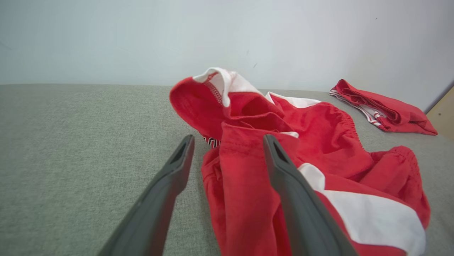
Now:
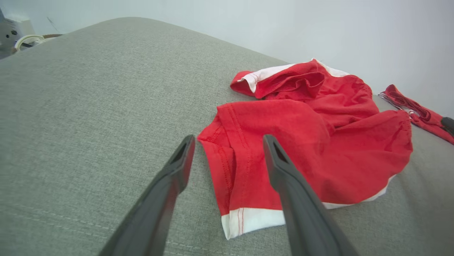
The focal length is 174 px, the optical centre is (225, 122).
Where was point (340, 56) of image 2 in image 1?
[275, 55]
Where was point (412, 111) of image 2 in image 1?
[378, 114]
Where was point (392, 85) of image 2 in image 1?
[342, 80]
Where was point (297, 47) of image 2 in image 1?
[223, 58]
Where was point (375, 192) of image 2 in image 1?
out of view
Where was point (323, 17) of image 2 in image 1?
[244, 15]
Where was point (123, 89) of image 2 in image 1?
out of view
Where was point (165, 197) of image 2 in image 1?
on the gripper
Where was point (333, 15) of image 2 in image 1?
[254, 9]
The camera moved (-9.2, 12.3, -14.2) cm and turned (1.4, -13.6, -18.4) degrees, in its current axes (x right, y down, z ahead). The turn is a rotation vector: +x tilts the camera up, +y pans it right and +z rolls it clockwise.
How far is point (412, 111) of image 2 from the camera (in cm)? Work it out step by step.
Same point in image 1: (378, 114)
Lens distortion: too large to triangulate
Depth ≈ 39.2 cm
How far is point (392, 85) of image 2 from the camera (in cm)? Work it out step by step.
Same point in image 1: (342, 80)
Lens distortion: too large to triangulate
Depth ≈ 47.5 cm
